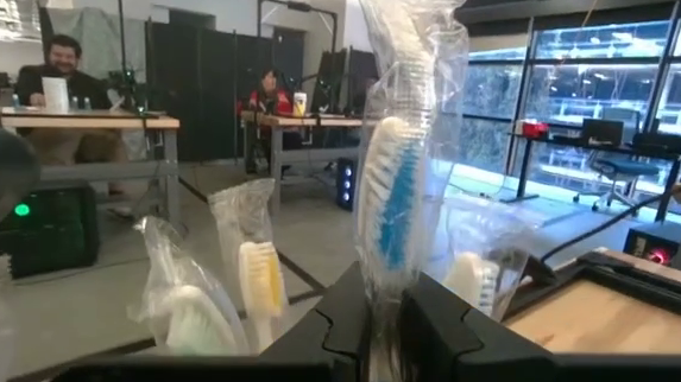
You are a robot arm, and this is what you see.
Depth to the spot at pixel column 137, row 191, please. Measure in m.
3.154 m

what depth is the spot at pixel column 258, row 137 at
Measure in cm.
358.4 cm

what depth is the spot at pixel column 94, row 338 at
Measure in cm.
170.6 cm

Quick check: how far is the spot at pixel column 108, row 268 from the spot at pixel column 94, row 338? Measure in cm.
70.8 cm

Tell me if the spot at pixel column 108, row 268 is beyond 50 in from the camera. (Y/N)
Y

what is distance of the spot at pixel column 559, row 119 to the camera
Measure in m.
4.320 m

